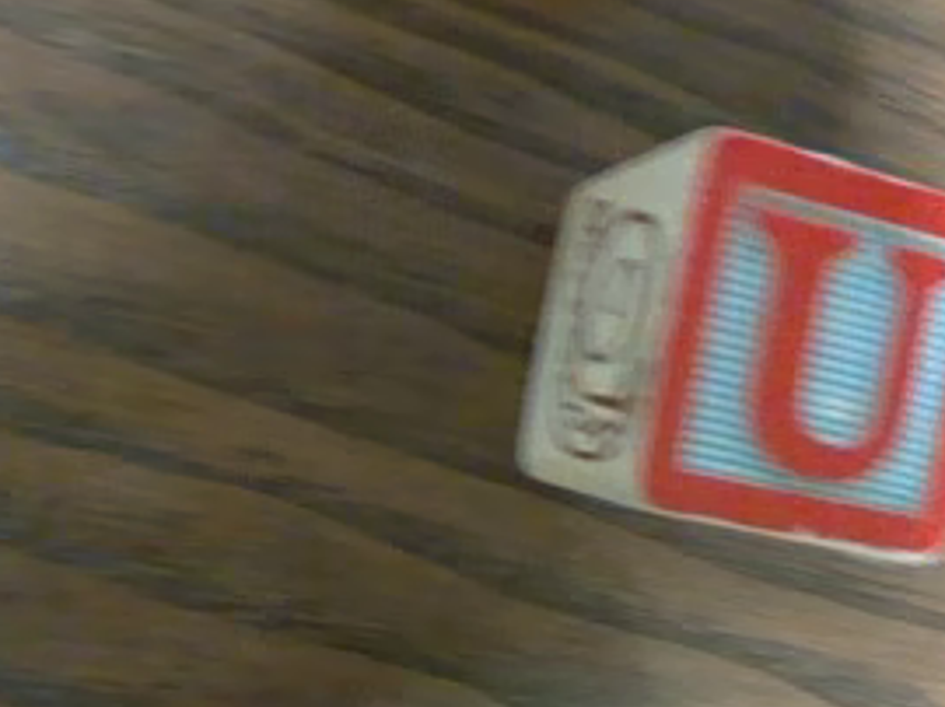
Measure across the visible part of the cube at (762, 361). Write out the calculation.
True size ≈ 2.9 cm
Edges: (727, 523), (808, 154)
Size in pixels = √((808 - 727)² + (523 - 154)²) = 378 px
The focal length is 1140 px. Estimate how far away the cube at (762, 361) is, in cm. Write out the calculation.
Distance from the camera = focal length · true size / size in pixels = 1140 · 2.9 / 378 = 8.7 cm
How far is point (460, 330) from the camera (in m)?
0.112
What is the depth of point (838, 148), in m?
0.120
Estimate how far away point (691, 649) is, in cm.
12.2
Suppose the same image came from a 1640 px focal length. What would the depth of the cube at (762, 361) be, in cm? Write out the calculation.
Distance from the camera = focal length · true size / size in pixels = 1640 · 2.9 / 378 = 12.6 cm
